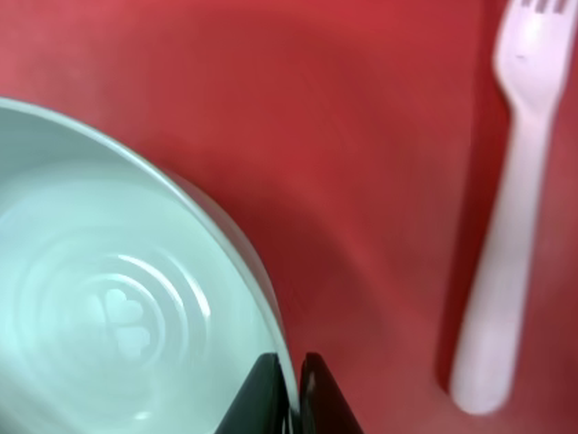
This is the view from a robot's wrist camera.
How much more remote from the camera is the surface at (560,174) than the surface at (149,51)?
roughly 22 mm
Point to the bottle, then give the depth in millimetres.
The camera can't see the bottle from here.
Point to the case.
I don't see the case anywhere in the frame.
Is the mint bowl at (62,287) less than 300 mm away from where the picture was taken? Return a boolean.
true
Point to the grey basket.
I can't tell, because I don't see any grey basket.
